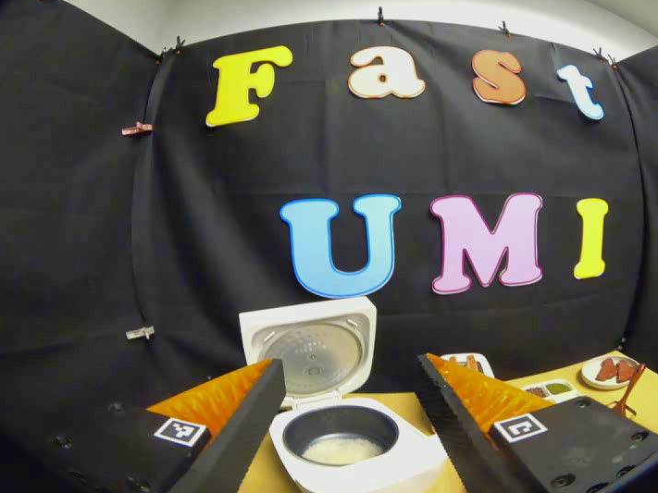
the spot at x=247, y=28 farther than the spot at x=352, y=342 by	30.8 centimeters
the spot at x=506, y=410/the spot at x=533, y=154 farther from lens	the spot at x=533, y=154
measured depth of the spot at x=258, y=301	84.5 centimeters
